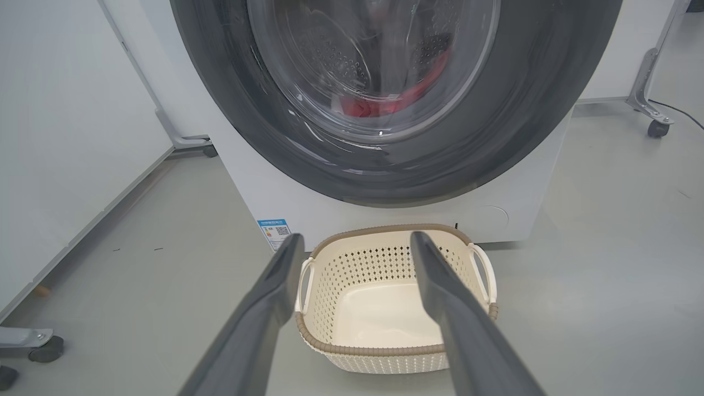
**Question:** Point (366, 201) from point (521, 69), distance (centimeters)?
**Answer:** My estimate is 26.2 centimeters.

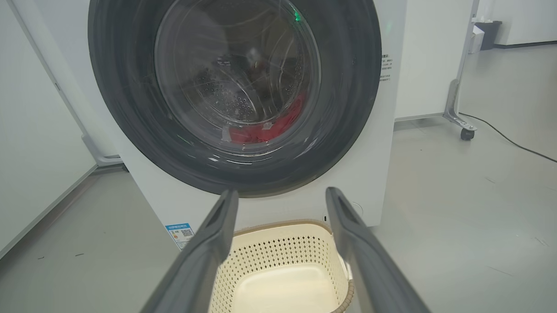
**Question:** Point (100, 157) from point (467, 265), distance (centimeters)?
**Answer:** My estimate is 161.2 centimeters.

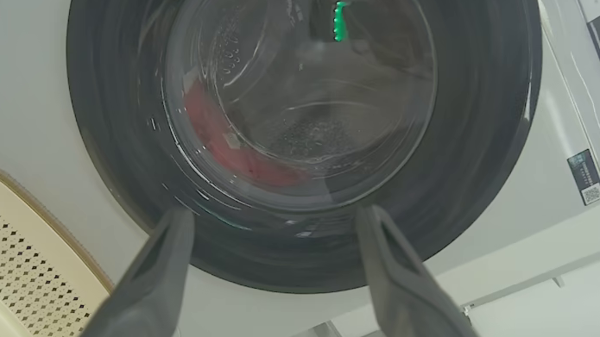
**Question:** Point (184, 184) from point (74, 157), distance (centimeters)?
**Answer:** My estimate is 13.0 centimeters.

